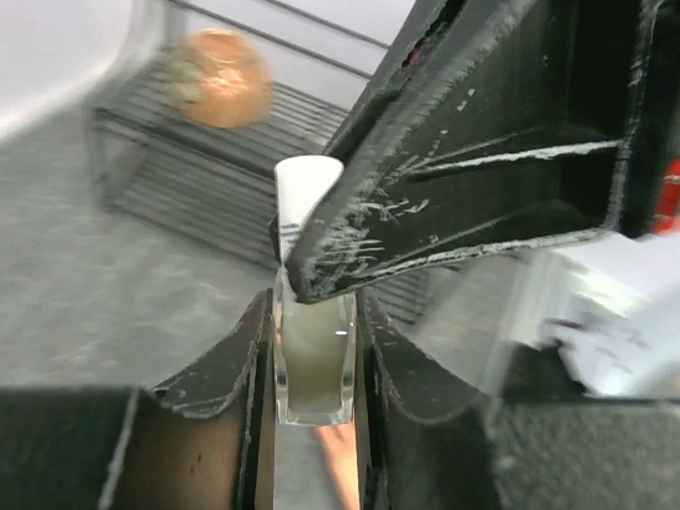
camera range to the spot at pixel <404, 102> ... 4 inches
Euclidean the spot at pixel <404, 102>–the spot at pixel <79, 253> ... 22 inches
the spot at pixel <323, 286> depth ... 5 inches
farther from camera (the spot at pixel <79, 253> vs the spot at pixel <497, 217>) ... the spot at pixel <79, 253>
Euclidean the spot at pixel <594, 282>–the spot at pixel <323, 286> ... 31 inches
